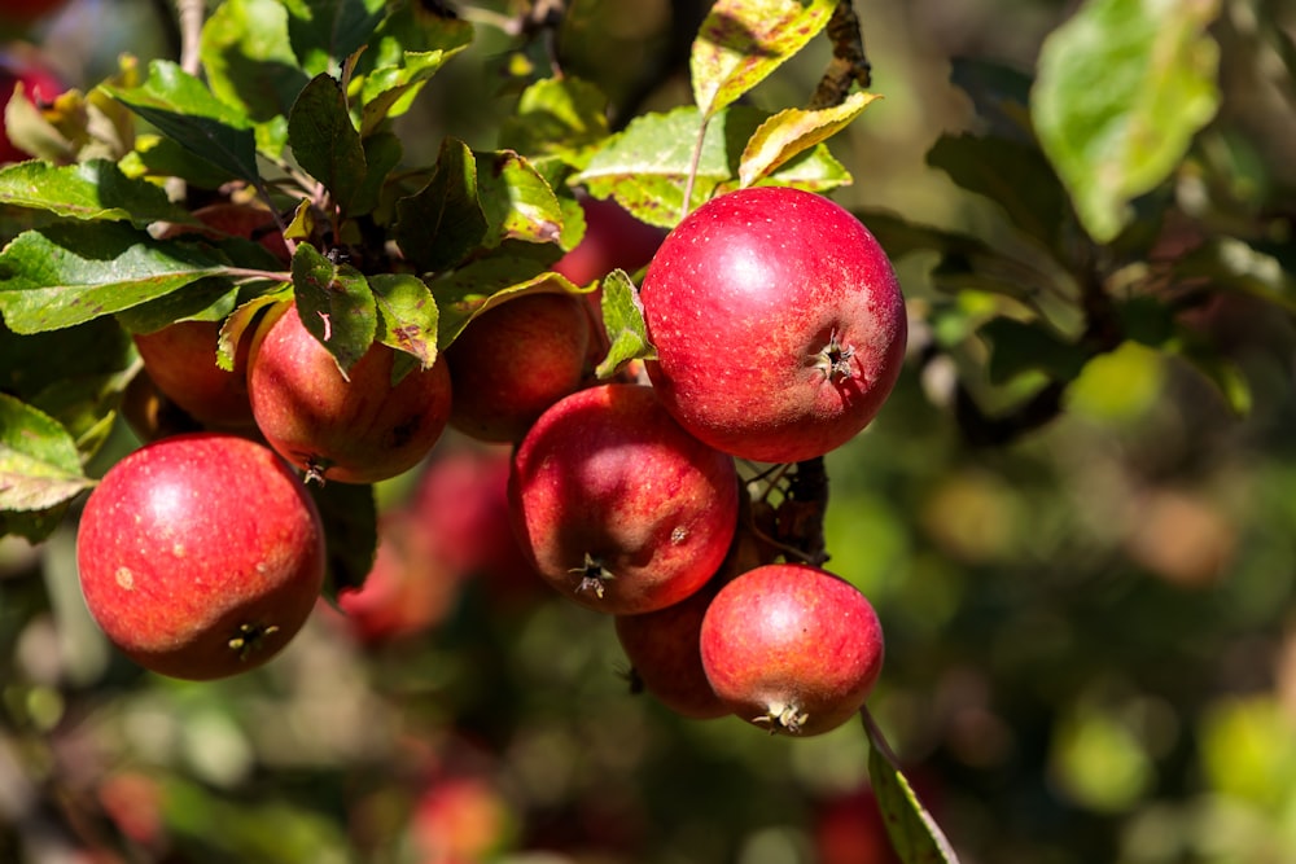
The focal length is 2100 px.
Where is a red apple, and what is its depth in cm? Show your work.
Location: (773, 324)
Opposite edges: (739, 192), (806, 456)
Size in pixels = sqrt((806 - 739)^2 + (456 - 192)^2) = 272 px
Actual size: about 6.8 cm
Depth = focal length * actual size / size in pixels = 2100 * 6.8 / 272 = 52.5 cm
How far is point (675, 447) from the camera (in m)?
0.547
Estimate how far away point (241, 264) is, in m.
0.552
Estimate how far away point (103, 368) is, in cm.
60.8
